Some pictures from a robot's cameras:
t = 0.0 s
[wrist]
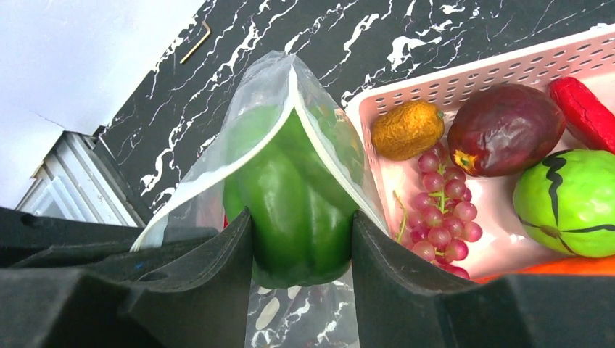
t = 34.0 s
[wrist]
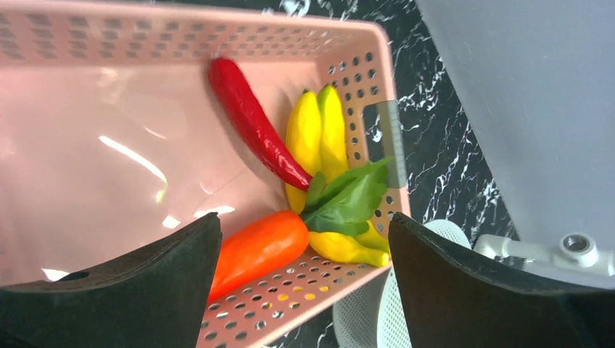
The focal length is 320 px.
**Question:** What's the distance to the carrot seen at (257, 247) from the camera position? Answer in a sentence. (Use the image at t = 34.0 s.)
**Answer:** The range from the camera to the carrot seen at (257, 247) is 24.2 cm.

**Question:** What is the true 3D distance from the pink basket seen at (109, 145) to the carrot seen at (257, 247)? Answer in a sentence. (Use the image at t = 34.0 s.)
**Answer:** The 3D distance between the pink basket seen at (109, 145) and the carrot seen at (257, 247) comes to 12.8 cm.

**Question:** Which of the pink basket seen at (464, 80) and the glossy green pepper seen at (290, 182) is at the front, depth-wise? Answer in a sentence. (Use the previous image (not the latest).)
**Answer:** Of the pink basket seen at (464, 80) and the glossy green pepper seen at (290, 182), the shallower in depth is the glossy green pepper.

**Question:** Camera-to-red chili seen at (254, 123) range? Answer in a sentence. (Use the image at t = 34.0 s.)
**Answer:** From where the picture was taken, the red chili seen at (254, 123) is about 24.6 cm away.

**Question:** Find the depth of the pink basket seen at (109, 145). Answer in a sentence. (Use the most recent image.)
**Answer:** Relative to the camera, the pink basket seen at (109, 145) sits at a depth of 21.7 cm.

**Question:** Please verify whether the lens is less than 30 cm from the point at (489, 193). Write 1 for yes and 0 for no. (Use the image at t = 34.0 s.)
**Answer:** 0

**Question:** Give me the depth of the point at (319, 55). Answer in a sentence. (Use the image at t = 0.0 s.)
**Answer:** From where the picture was taken, the point at (319, 55) is about 36.5 cm away.

